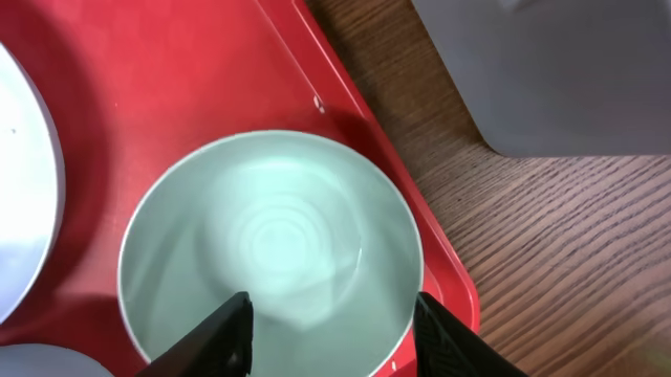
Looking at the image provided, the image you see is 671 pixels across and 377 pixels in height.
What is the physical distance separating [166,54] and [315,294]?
135 millimetres

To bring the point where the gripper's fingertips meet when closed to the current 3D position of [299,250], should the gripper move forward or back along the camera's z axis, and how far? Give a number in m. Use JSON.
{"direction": "forward", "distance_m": 0.075}

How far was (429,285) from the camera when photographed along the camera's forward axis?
0.639 ft

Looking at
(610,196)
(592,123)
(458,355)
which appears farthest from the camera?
(610,196)

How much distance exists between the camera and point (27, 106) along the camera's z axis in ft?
0.48

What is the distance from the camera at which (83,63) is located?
154 millimetres

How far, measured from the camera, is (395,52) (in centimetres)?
17.6

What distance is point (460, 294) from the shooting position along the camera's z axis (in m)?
0.19

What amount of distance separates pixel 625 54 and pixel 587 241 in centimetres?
15.1

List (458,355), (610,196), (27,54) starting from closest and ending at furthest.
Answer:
(458,355) → (27,54) → (610,196)

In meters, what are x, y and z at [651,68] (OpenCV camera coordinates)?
(0.088, -0.034, 0.094)

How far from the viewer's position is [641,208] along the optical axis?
8.34 inches

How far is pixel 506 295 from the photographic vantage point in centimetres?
20.7

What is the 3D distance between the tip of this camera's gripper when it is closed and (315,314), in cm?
7.5

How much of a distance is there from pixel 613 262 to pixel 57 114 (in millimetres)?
323

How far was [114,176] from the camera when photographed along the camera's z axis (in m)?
0.16

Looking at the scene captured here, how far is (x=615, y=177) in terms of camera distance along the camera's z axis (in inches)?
8.10

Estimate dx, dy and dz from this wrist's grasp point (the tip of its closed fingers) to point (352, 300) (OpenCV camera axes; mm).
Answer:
(9, 19, 66)

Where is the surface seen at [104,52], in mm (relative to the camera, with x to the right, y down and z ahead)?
(-107, -63, 155)

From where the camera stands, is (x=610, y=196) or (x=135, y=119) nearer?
(x=135, y=119)

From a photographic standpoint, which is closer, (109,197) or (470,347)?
(470,347)

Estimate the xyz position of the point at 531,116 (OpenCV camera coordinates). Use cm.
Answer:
(8.5, -3.2, 14.7)

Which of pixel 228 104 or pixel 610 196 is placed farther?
pixel 610 196

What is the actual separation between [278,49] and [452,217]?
130 mm

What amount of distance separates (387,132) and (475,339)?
5.09 inches

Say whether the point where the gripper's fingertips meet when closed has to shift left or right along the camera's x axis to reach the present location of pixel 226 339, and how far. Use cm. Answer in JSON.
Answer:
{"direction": "left", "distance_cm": 2.3}

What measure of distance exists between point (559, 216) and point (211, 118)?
0.21 m
